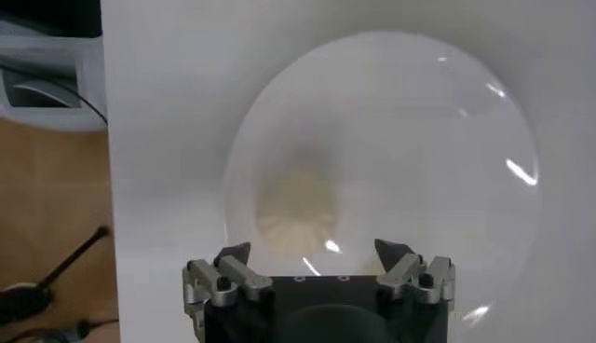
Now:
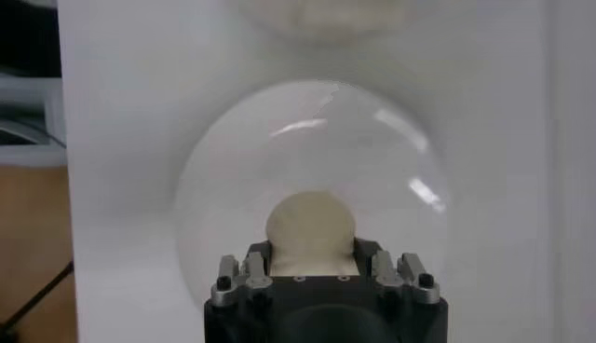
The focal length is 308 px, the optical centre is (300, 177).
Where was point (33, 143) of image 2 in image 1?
[65, 106]
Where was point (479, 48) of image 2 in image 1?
out of view
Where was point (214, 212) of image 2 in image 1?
[265, 183]
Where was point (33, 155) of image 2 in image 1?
[65, 118]
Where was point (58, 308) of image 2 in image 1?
[90, 271]
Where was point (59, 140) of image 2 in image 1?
[93, 106]
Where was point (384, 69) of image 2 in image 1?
[466, 24]
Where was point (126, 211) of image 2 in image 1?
[168, 176]
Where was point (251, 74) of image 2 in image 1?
[312, 24]
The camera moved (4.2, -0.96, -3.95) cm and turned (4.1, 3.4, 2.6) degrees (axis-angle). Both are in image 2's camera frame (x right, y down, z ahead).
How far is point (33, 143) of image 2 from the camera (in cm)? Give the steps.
Same point in image 1: (65, 106)
Lens distortion: small
Corrected for the turn = (65, 106) rotated by (-4.1, -3.4, -2.6) degrees = (35, 137)
Disparity in y = 137 - 143 = -6 px, too small to triangulate
Depth by eye ≈ 76.7 cm
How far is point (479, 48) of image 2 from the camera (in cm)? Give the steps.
Same point in image 1: out of view, so can't triangulate
Depth by eye ≈ 38.2 cm
